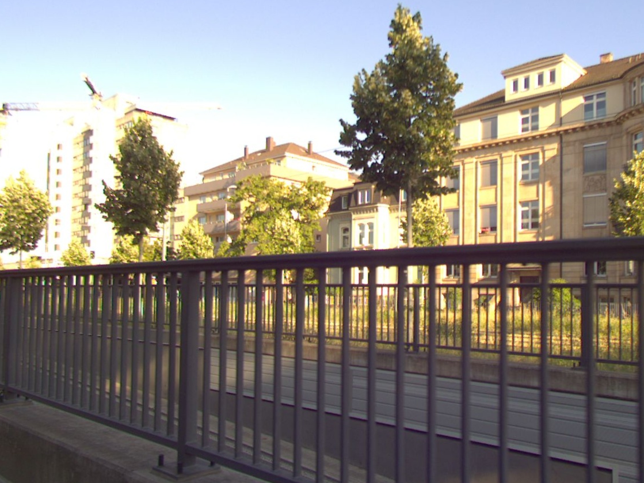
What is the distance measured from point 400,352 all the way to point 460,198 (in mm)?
41379

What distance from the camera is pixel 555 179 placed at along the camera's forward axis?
42.2 meters

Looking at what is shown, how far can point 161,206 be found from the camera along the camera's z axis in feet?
55.7

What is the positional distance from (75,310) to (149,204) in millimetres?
13347

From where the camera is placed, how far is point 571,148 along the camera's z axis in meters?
41.5

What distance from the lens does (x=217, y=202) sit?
2813 inches

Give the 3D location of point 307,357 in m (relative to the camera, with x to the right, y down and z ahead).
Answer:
(-0.25, 1.91, 9.64)

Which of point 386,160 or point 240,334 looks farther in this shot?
point 240,334

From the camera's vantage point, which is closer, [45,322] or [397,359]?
[45,322]

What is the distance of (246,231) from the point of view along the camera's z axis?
67.2 meters

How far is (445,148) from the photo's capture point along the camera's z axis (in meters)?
10.8

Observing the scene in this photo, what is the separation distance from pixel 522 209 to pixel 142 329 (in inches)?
1447

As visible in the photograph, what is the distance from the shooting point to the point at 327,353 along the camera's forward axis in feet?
30.4

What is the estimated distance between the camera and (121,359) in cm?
1400

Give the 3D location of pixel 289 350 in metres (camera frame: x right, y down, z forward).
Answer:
(-0.57, 1.84, 9.96)

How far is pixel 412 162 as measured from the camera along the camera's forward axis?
976 cm

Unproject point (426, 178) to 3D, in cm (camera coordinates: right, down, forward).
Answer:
(190, -111, 1043)

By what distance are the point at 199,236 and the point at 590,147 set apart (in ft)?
93.8

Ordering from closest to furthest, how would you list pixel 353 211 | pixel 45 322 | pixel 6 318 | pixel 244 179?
1. pixel 45 322
2. pixel 6 318
3. pixel 353 211
4. pixel 244 179

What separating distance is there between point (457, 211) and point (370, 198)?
877 centimetres

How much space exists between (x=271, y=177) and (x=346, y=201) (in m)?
10.5

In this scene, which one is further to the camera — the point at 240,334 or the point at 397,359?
the point at 240,334

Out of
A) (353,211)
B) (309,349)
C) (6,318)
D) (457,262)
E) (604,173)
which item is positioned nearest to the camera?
(6,318)
